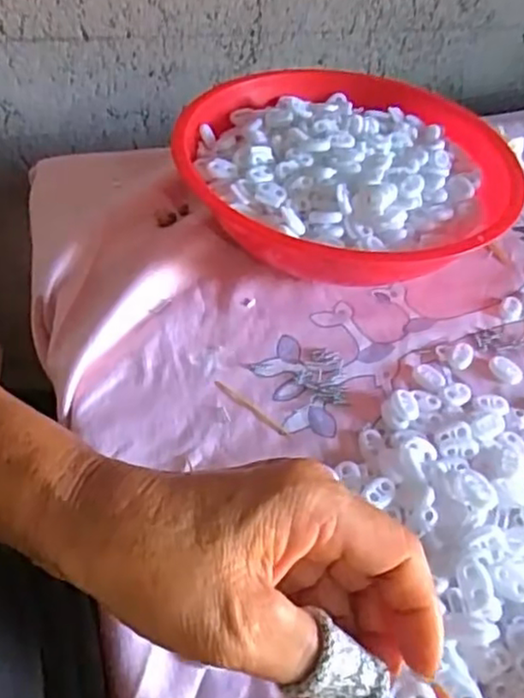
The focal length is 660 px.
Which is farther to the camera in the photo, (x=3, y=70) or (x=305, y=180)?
(x=3, y=70)

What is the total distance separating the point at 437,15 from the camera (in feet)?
2.599

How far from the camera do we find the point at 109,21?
67.9 cm

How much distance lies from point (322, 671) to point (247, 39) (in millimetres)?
691

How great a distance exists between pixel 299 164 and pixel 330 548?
0.306m

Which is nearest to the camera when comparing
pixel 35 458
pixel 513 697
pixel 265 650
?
pixel 265 650

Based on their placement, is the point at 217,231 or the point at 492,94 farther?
the point at 492,94

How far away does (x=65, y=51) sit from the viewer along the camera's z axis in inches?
26.96

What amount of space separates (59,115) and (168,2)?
173 millimetres

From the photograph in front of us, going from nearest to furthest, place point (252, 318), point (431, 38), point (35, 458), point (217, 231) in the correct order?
point (35, 458), point (252, 318), point (217, 231), point (431, 38)

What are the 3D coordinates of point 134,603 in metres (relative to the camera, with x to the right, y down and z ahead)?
(-0.041, 0.082, 0.220)

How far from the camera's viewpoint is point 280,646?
218 mm

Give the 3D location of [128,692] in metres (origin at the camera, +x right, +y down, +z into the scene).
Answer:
(-0.056, 0.145, 0.290)

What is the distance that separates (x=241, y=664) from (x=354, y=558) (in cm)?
5.1

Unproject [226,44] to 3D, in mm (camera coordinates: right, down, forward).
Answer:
(-40, -346, 735)

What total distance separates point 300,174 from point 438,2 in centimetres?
47.5

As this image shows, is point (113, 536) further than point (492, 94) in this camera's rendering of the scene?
No

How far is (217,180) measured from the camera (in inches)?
18.03

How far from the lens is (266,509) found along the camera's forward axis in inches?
8.93

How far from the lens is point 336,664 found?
8.99 inches

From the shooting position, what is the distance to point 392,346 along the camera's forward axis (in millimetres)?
452

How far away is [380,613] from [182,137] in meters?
0.356

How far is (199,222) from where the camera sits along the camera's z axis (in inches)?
20.10
